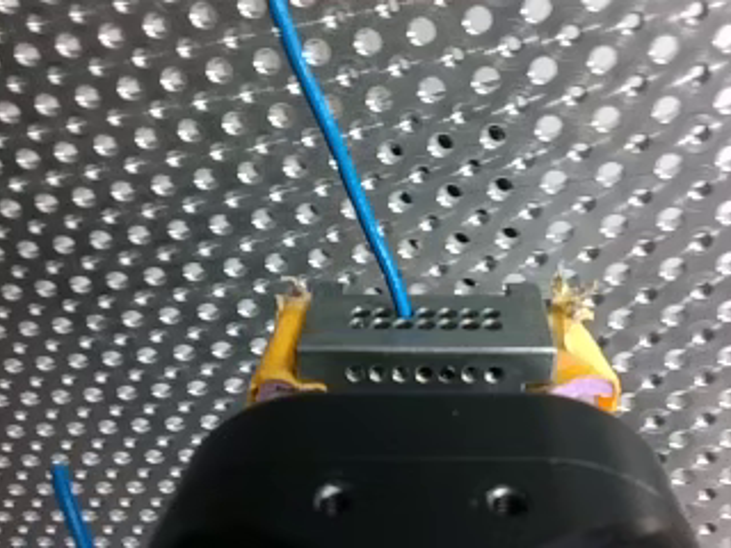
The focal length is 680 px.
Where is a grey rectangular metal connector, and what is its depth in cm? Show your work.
Location: (474, 343)
Edge pixels: (302, 336), (549, 336)
Size in the image = 549 − 302 = 247 px
True size ≈ 4.3 cm
Distance = focal length × true size / size in the image = 680 × 4.3 / 247 = 11.8 cm
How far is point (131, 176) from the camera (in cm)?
29.0
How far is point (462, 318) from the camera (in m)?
0.12
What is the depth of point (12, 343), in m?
0.34
